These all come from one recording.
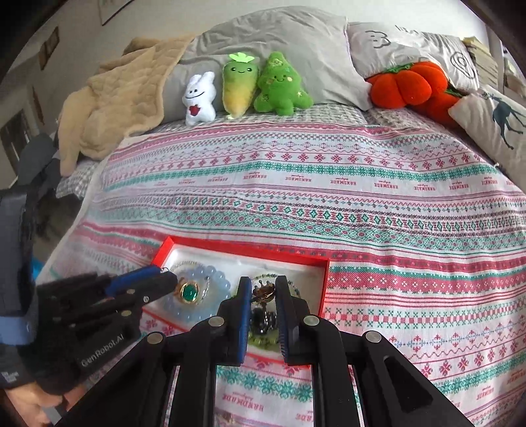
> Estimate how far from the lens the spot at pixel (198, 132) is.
16.4 inches.
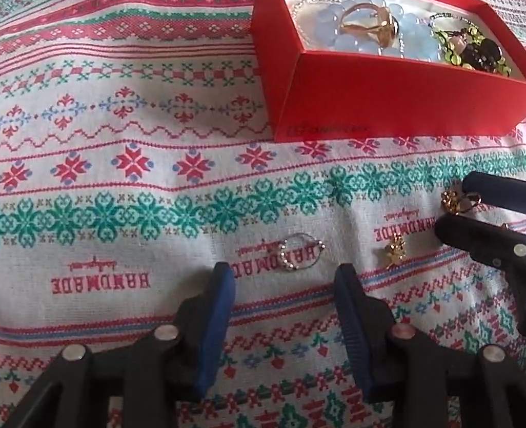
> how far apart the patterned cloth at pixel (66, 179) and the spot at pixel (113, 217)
1.1 inches.
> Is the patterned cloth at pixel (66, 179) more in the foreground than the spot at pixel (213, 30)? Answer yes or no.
Yes.
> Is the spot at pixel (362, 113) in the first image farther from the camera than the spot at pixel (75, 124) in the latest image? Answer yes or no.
Yes.
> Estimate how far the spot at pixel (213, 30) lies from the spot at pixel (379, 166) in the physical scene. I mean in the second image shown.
4.9 inches.
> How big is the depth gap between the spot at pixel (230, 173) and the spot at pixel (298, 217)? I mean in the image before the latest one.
3.2 inches.
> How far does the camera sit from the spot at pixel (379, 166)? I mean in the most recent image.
5.7 inches.
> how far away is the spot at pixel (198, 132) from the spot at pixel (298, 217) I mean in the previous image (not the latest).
13.0 inches.
